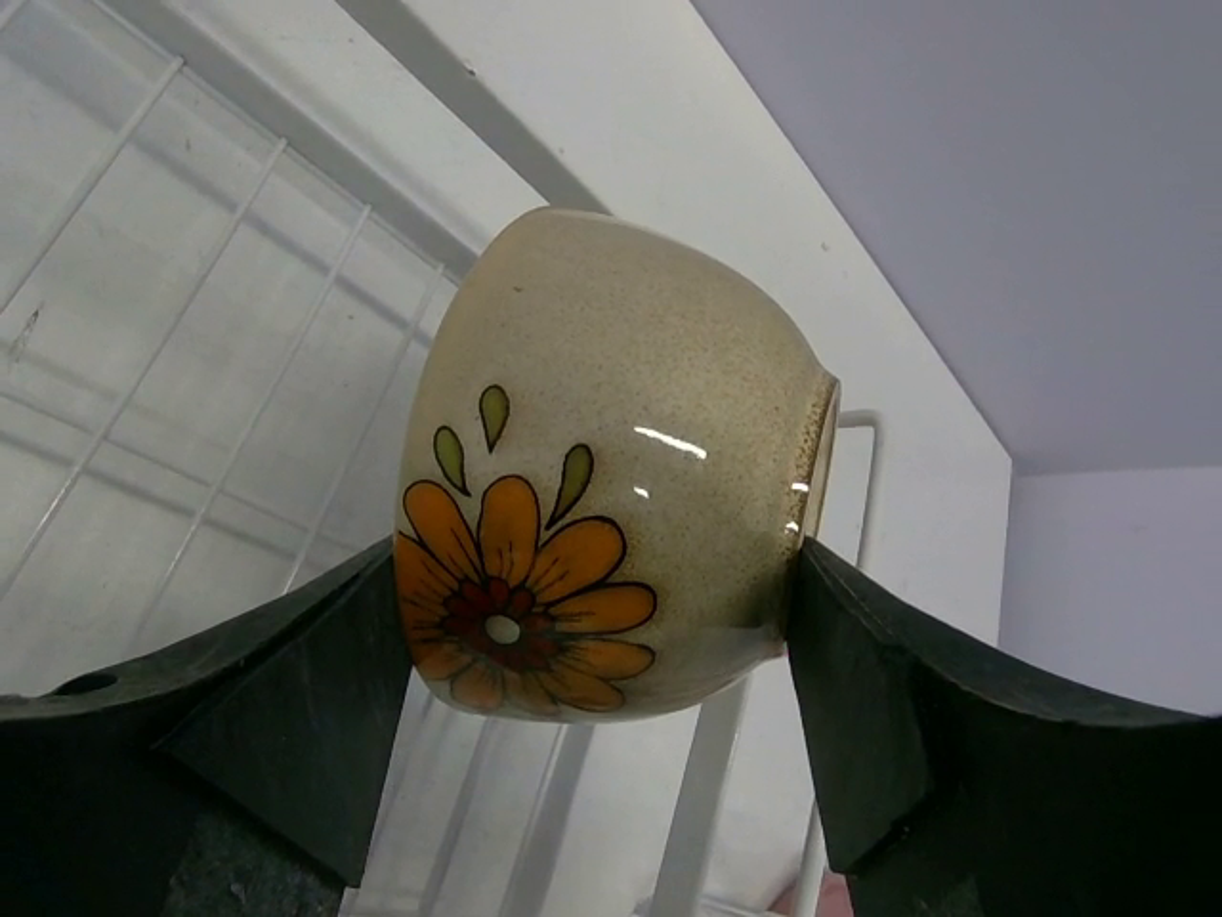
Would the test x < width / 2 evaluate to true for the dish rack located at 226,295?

yes

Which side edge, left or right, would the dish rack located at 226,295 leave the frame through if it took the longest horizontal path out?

right

